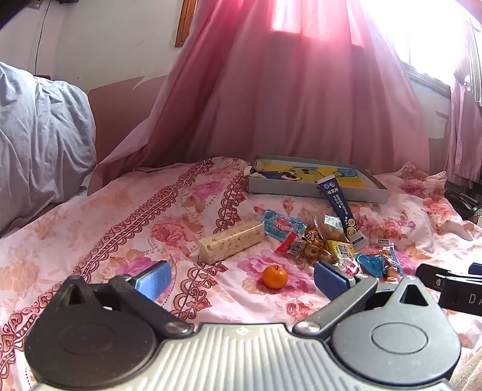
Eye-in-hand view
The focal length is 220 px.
If this photo were flipped horizontally, which side of the dark blue stick sachet seen at (342, 210) would the pale wrapped cracker bar appear on, left or right?
=> right
Suppose someone insists the dark blue stick sachet seen at (342, 210) is not farther from the camera than the small orange seen at (274, 277). Are they wrong or right?
=> wrong
Which of the dark blue stick sachet seen at (342, 210) or the pale wrapped cracker bar could be slid left, as the camera sees it, without getting any closer to the other?
=> the pale wrapped cracker bar
Which side of the shallow grey box seen at (316, 189) do I nudge, left or right, so it ends up closer to the middle of the image?
=> right
